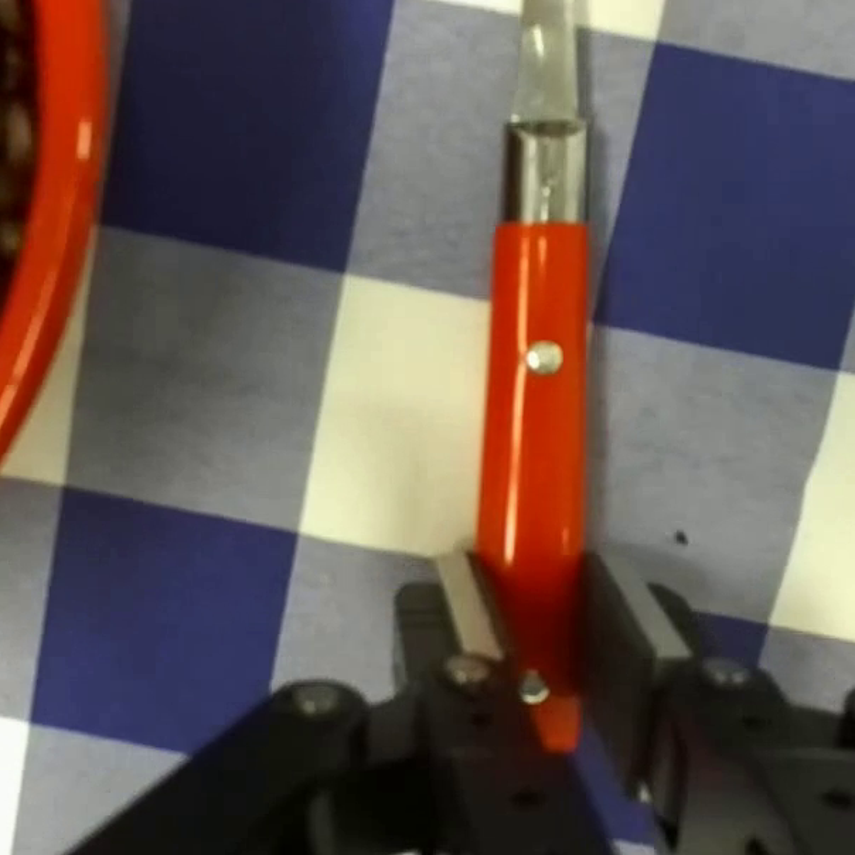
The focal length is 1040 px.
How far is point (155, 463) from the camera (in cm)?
17.3
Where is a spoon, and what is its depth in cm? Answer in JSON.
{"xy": [535, 426], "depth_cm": 15.8}
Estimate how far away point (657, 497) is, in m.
0.171
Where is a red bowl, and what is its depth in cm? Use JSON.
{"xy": [67, 213], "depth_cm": 11.5}
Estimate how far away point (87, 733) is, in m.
0.182
